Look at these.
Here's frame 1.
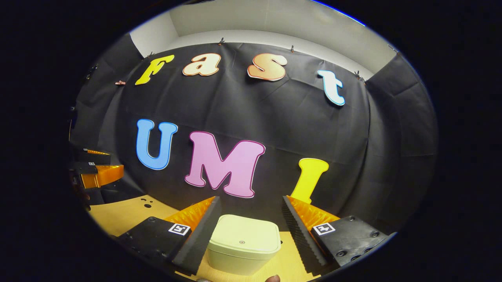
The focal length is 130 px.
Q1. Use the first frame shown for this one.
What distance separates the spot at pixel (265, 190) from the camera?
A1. 54cm

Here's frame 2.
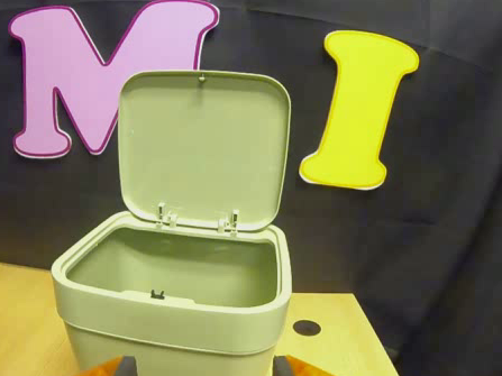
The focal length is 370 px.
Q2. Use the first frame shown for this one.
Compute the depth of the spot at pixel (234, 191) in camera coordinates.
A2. 54cm

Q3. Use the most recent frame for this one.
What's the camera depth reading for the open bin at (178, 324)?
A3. 24cm

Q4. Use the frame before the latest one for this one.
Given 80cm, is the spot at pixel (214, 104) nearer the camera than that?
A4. yes

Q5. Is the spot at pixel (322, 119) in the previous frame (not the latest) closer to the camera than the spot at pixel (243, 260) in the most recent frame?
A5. no

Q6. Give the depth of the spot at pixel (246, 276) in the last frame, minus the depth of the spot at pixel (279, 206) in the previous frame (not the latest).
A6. -9cm

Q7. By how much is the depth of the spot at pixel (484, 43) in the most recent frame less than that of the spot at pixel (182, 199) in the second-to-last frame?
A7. 10cm

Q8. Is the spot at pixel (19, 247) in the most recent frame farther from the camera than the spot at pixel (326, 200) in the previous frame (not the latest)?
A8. yes

